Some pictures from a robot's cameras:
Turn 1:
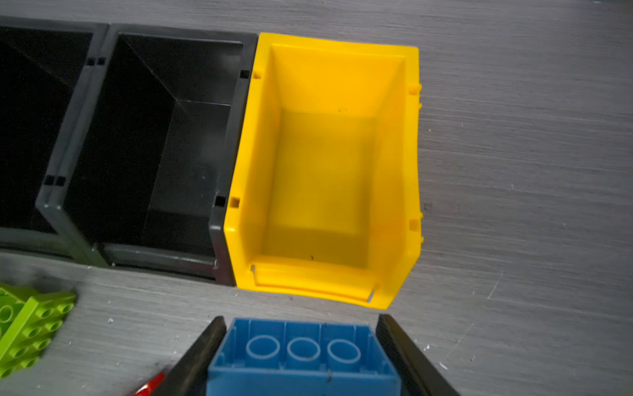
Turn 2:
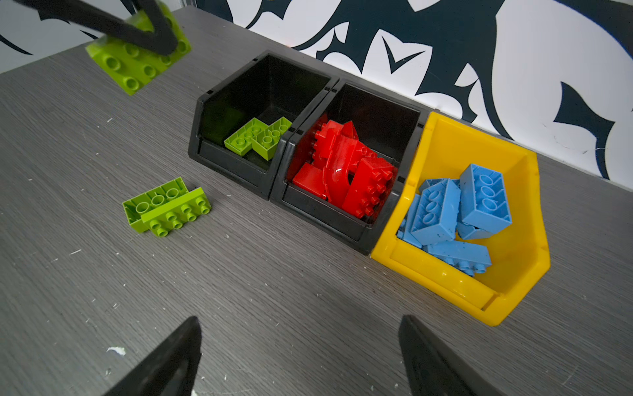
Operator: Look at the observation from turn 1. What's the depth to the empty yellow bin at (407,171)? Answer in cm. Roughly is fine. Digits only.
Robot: 14
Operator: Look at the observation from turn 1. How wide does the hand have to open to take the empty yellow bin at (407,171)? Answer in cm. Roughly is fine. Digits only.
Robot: 12
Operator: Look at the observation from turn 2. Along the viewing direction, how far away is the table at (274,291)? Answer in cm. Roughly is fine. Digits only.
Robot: 23
